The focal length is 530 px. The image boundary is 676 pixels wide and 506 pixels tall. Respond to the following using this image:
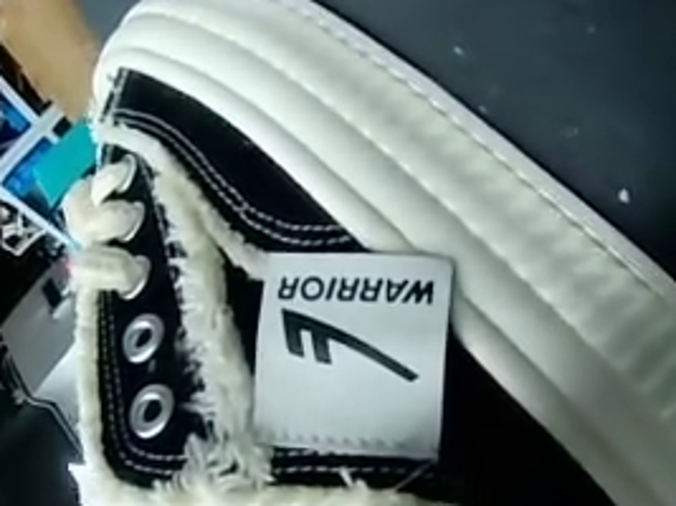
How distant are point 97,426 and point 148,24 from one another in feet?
0.358

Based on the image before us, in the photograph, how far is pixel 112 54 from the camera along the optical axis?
149 millimetres

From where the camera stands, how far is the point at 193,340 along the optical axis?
0.352 ft

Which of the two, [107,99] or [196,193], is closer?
[196,193]

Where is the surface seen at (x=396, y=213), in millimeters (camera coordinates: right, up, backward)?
(10, 7, -96)

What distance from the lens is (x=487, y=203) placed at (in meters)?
0.093

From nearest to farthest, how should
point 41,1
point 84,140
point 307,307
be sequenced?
point 307,307 → point 84,140 → point 41,1

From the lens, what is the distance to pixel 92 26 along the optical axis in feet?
1.583

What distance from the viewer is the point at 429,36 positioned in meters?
0.092

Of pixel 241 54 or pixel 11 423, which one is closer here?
pixel 241 54

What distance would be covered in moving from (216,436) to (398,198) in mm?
55

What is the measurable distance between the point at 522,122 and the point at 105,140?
119mm

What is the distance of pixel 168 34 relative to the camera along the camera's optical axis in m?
0.131

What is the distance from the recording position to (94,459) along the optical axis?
99 mm

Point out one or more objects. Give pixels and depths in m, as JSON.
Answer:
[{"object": "shoe", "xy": [525, 337], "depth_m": 0.083}]

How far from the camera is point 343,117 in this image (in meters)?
0.105

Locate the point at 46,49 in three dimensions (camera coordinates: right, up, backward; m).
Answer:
(-0.488, 0.357, -0.750)

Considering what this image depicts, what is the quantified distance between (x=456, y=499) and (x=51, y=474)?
3.311m
